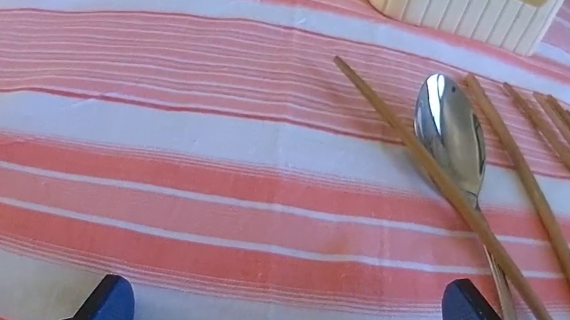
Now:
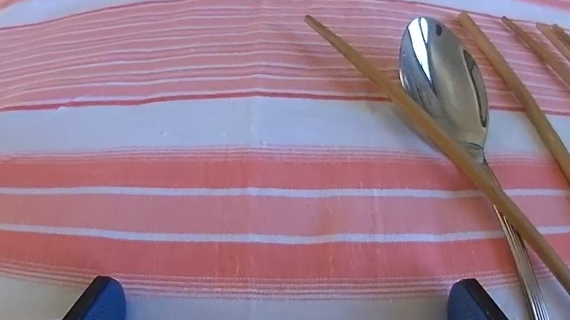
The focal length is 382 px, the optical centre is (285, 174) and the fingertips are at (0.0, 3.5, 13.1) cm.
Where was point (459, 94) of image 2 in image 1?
[464, 147]
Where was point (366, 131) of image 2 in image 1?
[379, 168]
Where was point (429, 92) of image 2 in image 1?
[437, 141]
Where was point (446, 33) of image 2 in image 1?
[458, 91]
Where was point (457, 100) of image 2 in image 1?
[461, 152]
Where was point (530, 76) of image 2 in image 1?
[523, 138]
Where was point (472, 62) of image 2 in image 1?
[477, 120]
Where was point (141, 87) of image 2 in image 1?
[174, 95]
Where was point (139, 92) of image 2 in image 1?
[172, 99]
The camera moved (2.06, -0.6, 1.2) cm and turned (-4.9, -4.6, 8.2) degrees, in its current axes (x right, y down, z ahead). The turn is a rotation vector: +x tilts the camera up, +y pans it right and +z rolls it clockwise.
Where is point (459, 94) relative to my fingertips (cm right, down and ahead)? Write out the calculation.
Match in image 1: (464, 147)
Lens distortion: significant, but it mostly cancels in the depth
Without the rotation = (464, 147) rotated by (4.9, 4.6, -8.2) degrees = (497, 83)
Parallax in x = 497 - 459 = 38 px
Pixels from centre = 497 - 285 = 212 px
Depth = (focal length * move right - pixels from centre * move ahead) / parallax = (382 * 2.06 - 212 * 1.2) / 38 = (786.92 - 254.4) / 38 = 532.52 / 38 = 14.0 cm
Right of the camera ≈ 7.0 cm
Down from the camera ≈ -3.2 cm
Offset = (right, down, depth) - fingertips = (7.0, -3.2, 14.0) - (0.0, 3.5, 13.1) = (7.0, -6.7, 0.9) cm
Between the fingers? no
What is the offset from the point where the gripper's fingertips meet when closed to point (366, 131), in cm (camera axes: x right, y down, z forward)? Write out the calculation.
Match in image 1: (379, 168)
Lens distortion: small
Without the rotation = (379, 168) rotated by (4.9, 4.6, -8.2) degrees = (409, 119)
Parallax in x = 409 - 366 = 43 px
Pixels from centre = 409 - 285 = 124 px
Depth = (focal length * move right - pixels from centre * move ahead) / parallax = (382 * 2.06 - 124 * 1.2) / 43 = (786.92 - 148.8) / 43 = 638.12 / 43 = 14.8 cm
Right of the camera = (x - centre x) * depth / focal length = (366 - 285) * 14.8 / 382 = 3.1 cm
Down from the camera = (y - centre y) * depth / focal length = (131 - 174) * 14.8 / 382 = -1.7 cm
Offset = (right, down, depth) - fingertips = (3.1, -1.7, 14.8) - (0.0, 3.5, 13.1) = (3.1, -5.2, 1.7) cm
Between the fingers? no
